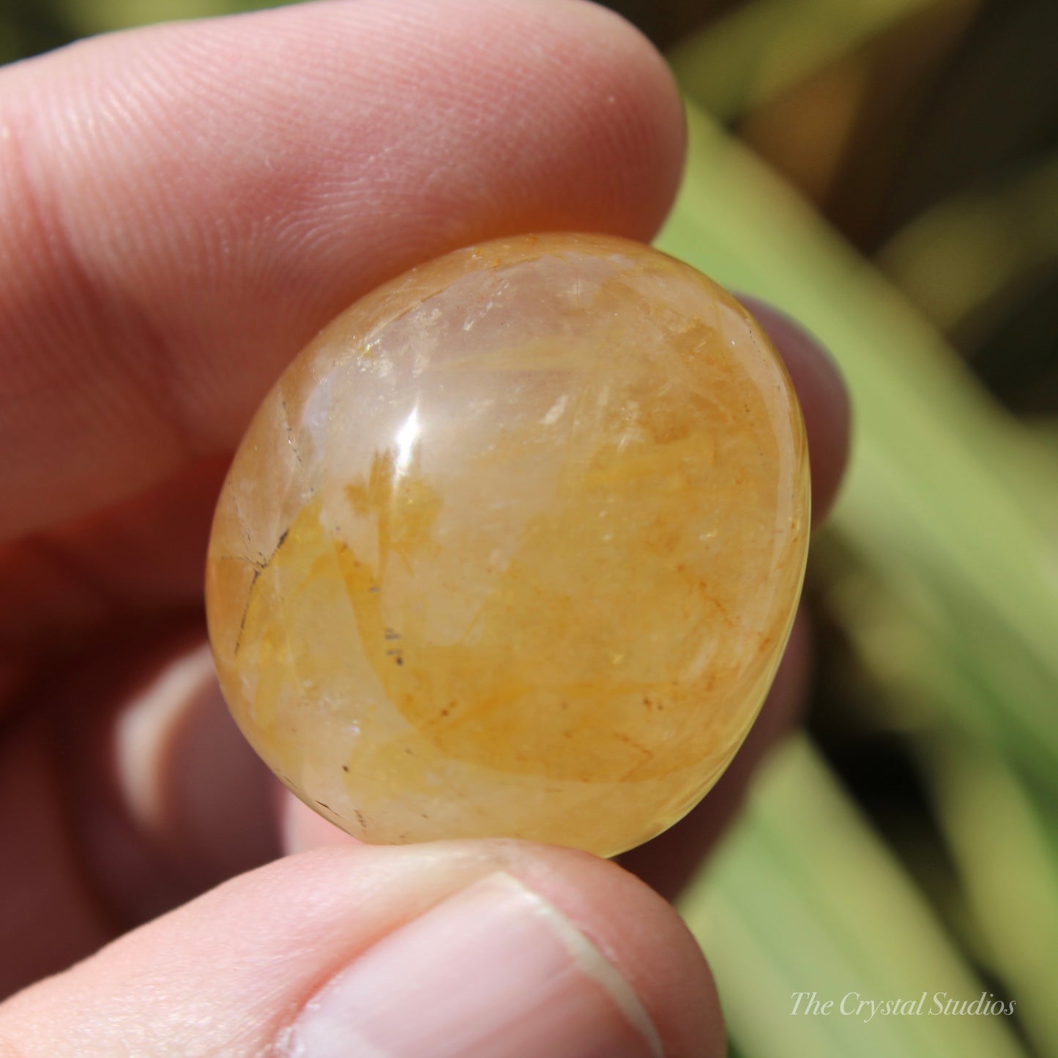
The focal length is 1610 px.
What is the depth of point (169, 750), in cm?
9.7
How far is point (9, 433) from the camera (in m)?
0.09
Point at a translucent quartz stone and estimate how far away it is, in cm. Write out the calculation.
Position in the image: (515, 548)
Endpoints: (316, 806), (714, 285)
Apparent size = √((714 - 316)² + (806 - 285)²) = 656 px
Physical size ≈ 2.8 cm
Distance from the camera = focal length · physical size / apparent size = 1610 · 2.8 / 656 = 6.9 cm
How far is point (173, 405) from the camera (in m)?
0.09
